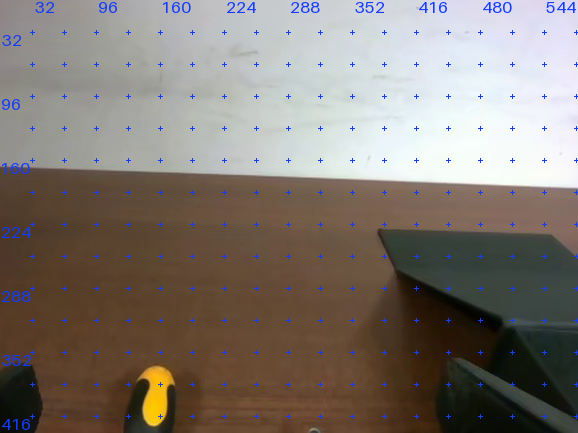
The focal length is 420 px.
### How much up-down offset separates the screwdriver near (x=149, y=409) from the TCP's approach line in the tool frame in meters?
In the wrist view, the vertical jog that puts the tool tip in line with the screwdriver near (x=149, y=409) is 0.130 metres down.

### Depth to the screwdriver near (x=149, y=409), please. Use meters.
From the look of it, the screwdriver near (x=149, y=409) is 0.248 metres from the camera.

